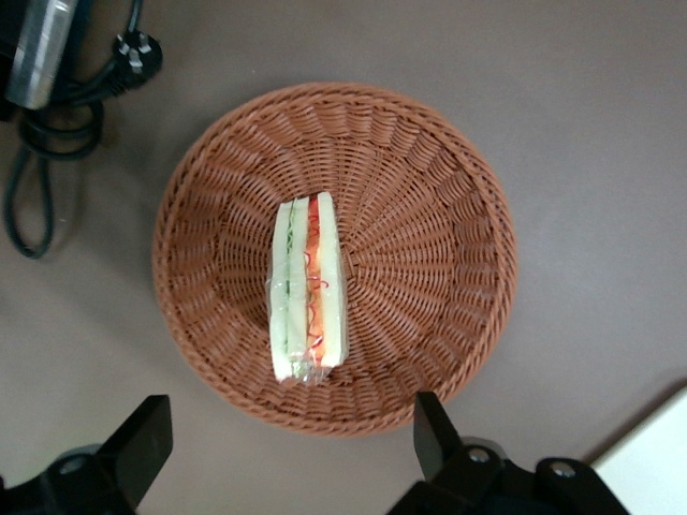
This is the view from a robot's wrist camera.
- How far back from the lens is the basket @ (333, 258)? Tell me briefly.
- Close to 31.2 cm.
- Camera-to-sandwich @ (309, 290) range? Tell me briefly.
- 30.0 cm from the camera.
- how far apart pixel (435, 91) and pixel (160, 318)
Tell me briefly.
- It's about 33.1 cm.
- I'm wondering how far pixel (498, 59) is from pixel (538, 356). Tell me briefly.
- Roughly 27.4 cm in a straight line.
